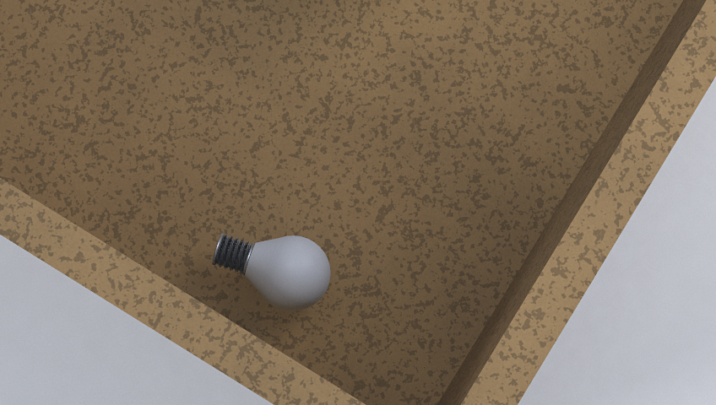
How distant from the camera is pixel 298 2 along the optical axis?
24.75 inches

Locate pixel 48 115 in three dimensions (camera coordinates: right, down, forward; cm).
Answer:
(-10.8, -3.0, 62.4)

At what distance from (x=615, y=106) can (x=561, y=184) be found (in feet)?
0.110

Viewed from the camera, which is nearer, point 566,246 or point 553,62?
point 566,246

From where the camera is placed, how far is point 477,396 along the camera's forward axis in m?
0.498

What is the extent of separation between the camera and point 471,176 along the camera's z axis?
0.623 meters

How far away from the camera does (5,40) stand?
0.626m

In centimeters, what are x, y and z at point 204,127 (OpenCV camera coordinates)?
(-5.3, -2.6, 62.4)

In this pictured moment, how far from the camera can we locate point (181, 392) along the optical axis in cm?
61.7

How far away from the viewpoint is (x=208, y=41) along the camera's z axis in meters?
0.627

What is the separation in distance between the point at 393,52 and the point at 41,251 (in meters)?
0.174

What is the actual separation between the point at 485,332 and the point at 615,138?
0.293 feet

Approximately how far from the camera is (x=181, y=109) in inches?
24.58

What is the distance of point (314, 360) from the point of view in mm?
615

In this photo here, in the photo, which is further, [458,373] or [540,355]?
[458,373]

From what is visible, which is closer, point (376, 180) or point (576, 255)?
point (576, 255)

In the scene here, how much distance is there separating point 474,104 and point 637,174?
0.423ft
